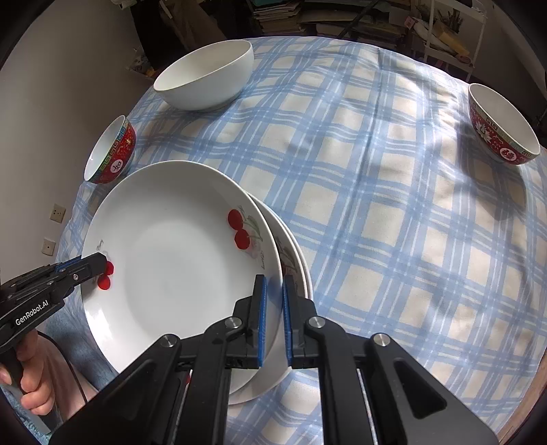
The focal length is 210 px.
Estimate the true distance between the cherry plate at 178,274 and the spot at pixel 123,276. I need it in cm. 6.6 cm
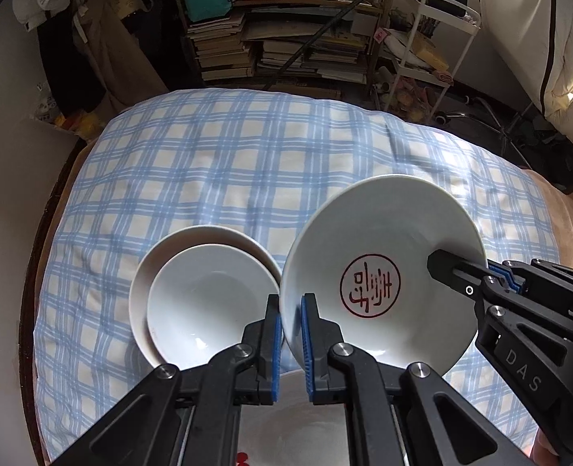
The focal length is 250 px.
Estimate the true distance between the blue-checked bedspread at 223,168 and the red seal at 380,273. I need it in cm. 22.3 cm
